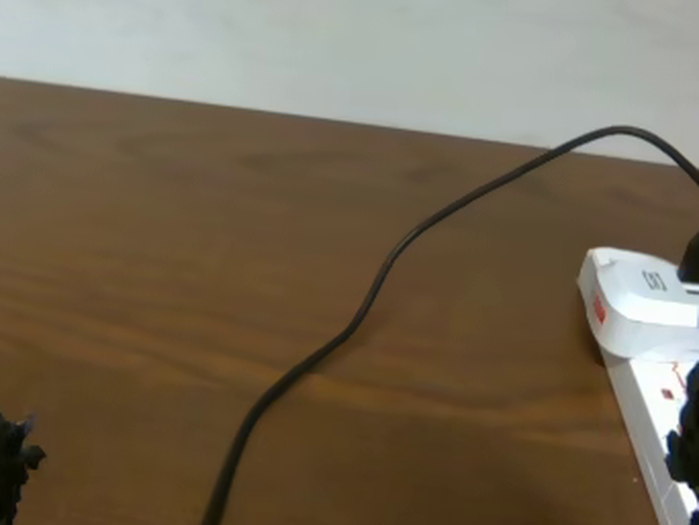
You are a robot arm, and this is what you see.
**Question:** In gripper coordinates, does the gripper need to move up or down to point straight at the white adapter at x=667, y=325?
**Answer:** Down

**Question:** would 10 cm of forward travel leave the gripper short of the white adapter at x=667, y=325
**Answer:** Yes

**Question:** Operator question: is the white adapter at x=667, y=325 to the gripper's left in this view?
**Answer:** No

